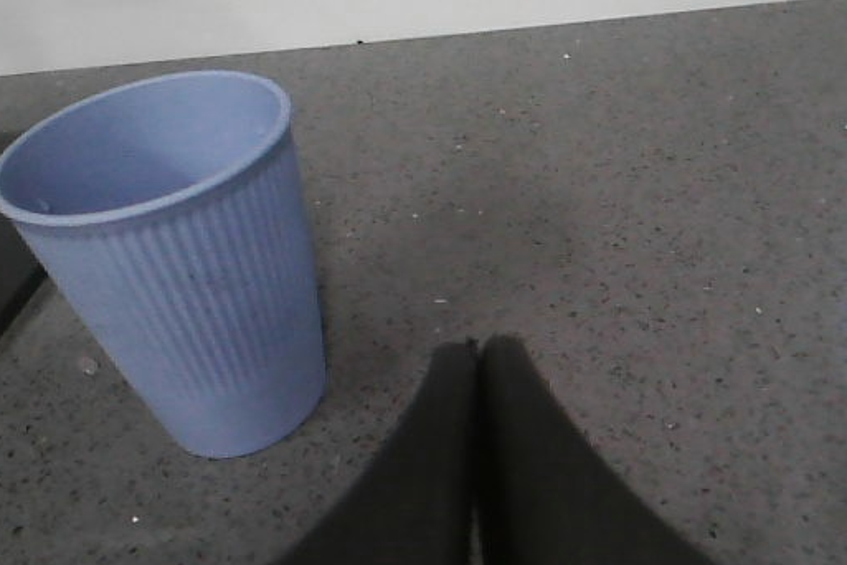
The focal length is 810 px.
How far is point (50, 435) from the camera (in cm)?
28.4
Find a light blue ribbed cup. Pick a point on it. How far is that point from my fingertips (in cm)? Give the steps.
Where the fingertips would meet: at (489, 400), depth ~ 11.7 cm
Light blue ribbed cup: at (146, 215), depth ~ 19.9 cm
Forward = object depth - fingertip depth = 19.9 - 11.7 = 8.2 cm
Right of the fingertips ~ -8.4 cm
Down from the fingertips ~ -2.3 cm
Total distance = sqrt(forward**2 + right**2 + down**2) = sqrt(8.2**2 + (-8.4)**2 + (-2.3)**2) = 12.0 cm
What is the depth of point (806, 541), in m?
0.219
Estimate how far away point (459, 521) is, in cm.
7.1
